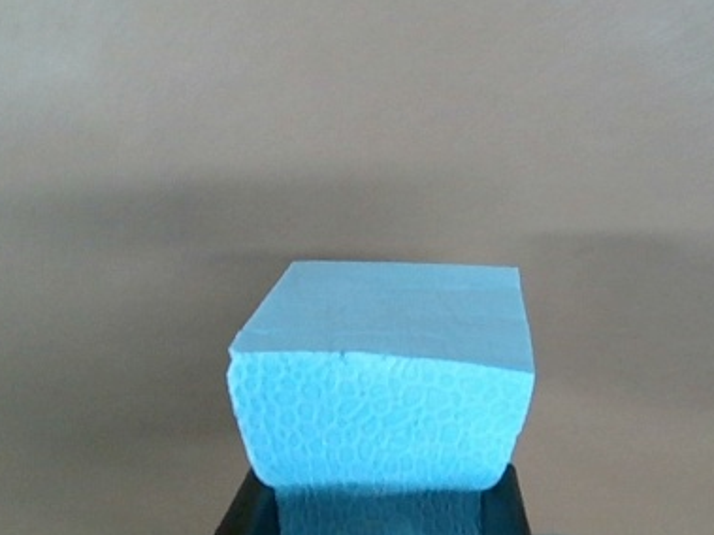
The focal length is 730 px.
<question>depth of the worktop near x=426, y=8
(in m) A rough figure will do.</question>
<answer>About 0.28 m.</answer>
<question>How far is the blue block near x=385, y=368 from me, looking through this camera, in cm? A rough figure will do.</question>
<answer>About 14 cm.</answer>
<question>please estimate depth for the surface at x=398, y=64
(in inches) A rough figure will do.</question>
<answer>About 11 in.</answer>
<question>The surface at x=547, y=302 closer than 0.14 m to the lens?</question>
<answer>No.</answer>
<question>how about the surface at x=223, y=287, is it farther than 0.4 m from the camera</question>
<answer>No.</answer>
